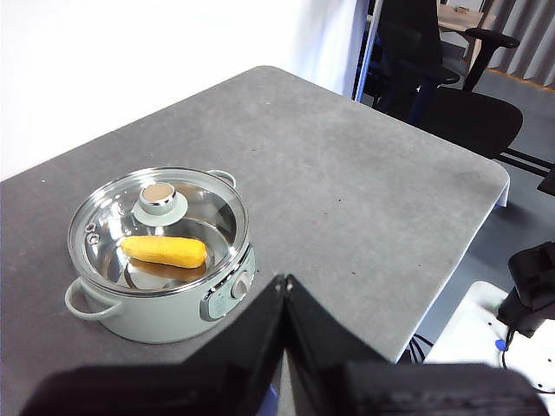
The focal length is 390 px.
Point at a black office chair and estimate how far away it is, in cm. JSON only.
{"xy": [460, 96], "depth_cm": 185.1}
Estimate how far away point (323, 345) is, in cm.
8.5
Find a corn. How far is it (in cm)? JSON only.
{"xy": [163, 251], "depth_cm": 59.3}
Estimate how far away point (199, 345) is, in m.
0.571
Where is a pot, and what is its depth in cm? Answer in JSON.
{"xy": [166, 299], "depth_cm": 47.5}
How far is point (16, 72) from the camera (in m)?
0.713
